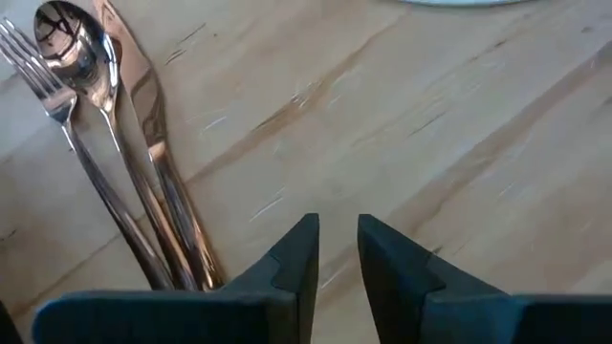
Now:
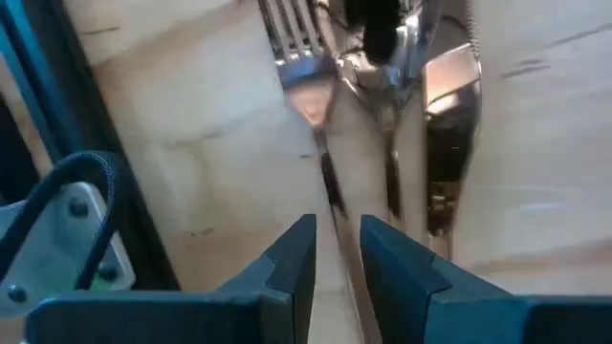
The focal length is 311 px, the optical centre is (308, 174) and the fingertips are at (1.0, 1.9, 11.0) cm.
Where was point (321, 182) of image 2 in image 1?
[80, 163]
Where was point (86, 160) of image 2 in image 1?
out of view
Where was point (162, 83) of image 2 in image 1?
out of view
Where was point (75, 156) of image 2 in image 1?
out of view
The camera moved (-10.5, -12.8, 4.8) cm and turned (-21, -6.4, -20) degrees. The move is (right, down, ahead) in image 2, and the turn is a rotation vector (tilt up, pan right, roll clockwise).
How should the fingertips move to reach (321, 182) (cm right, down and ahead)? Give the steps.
Same point in image 1: (80, 163)
Lens distortion: small
With the camera's turn undone = (80, 163) rotated by (21, 6.4, 20) degrees = (142, -30)
Parallax in y = -30 − 182 = -212 px
Pixels from centre = -30 − 174 = -204 px
Depth = (focal length × move down − pixels from centre × move ahead) ÷ parallax = (311 × (-12.8) − (-204) × 4.8) ÷ (-212) = (-3980.8 − (-979.2)) ÷ (-212) = -3001.6 ÷ (-212) = 14.2 cm
Right of the camera = (x − centre x) × depth ÷ focal length = (321 − 308) × 14.2 ÷ 311 = 0.6 cm
Down from the camera = (y − centre y) × depth ÷ focal length = (182 − 174) × 14.2 ÷ 311 = 0.4 cm
Offset = (right, down, depth) − fingertips = (0.6, 0.4, 14.2) − (1.0, 1.9, 11.0) = (-0.4, -1.5, 3.2) cm
If I closed now, would that point be between the fingertips? no
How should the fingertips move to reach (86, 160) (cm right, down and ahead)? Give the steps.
Same point in image 1: out of view, so can't triangulate
Depth ≈ 13.6 cm
Right of the camera = (x − centre x) × depth ÷ focal length = (86 − 308) × 13.6 ÷ 311 = -9.7 cm
Down from the camera = (y − centre y) × depth ÷ focal length = (160 − 174) × 13.6 ÷ 311 = -0.6 cm
Offset = (right, down, depth) − fingertips = (-9.7, -0.6, 13.6) − (1.0, 1.9, 11.0) = (-10.7, -2.5, 2.6) cm
If I closed now, would that point be between the fingertips? no
